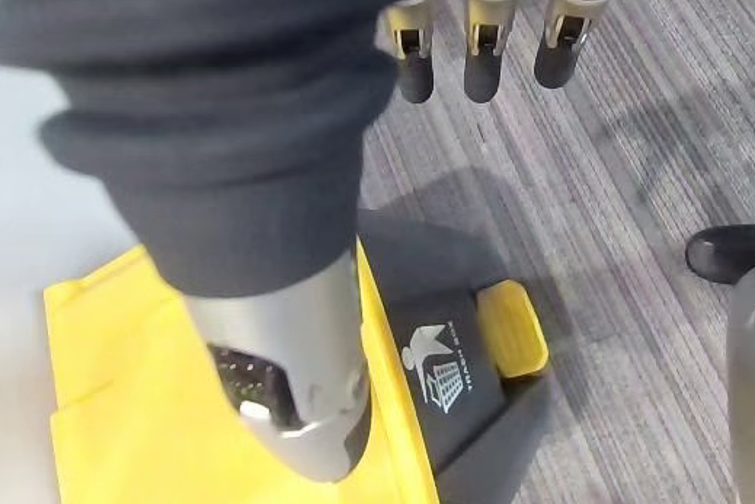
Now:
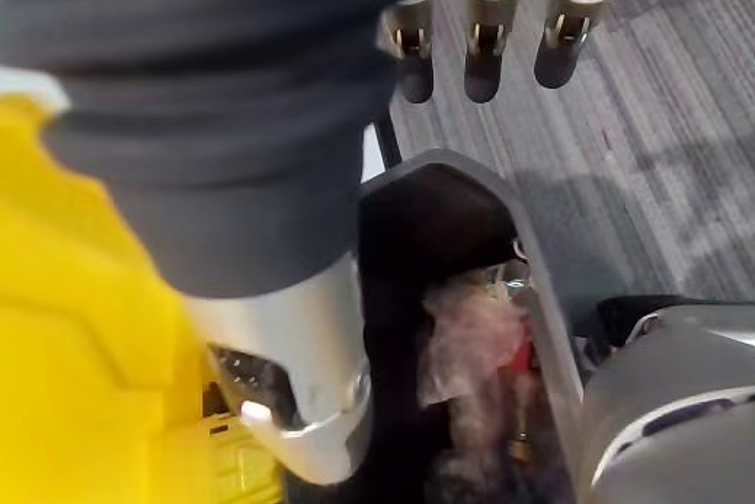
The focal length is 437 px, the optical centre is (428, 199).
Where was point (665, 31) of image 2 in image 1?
[526, 31]
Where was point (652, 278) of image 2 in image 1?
[523, 256]
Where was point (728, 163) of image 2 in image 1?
[579, 151]
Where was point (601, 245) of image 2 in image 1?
[482, 230]
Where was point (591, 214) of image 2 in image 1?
[472, 203]
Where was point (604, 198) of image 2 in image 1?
[482, 187]
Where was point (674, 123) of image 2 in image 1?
[536, 116]
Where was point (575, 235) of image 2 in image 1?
[460, 222]
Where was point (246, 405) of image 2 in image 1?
on the gripper
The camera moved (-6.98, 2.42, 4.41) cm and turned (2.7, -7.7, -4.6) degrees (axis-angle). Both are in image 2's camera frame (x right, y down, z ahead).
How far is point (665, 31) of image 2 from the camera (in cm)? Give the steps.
In image 1: (526, 31)
Lens distortion: small
With the camera's turn undone = (526, 31) rotated by (-2.7, 7.7, 4.6) degrees = (601, 59)
Disparity in x = 601 - 665 = -64 px
Pixels from centre = 601 - 428 = 173 px
Depth = (focal length * move right - pixels from centre * move ahead) / disparity = (437 * (-6.98) - 173 * 4.41) / (-64) = (-3050.26 - 762.93) / (-64) = -3813.19 / (-64) = 59.6 cm
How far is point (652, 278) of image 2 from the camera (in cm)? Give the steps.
In image 1: (523, 256)
Lens distortion: small
With the camera's turn undone = (523, 256) rotated by (-2.7, 7.7, 4.6) degrees = (582, 290)
Disparity in x = 582 - 652 = -70 px
Pixels from centre = 582 - 428 = 154 px
Depth = (focal length * move right - pixels from centre * move ahead) / disparity = (437 * (-6.98) - 154 * 4.41) / (-70) = (-3050.26 - 679.14) / (-70) = -3729.4 / (-70) = 53.3 cm
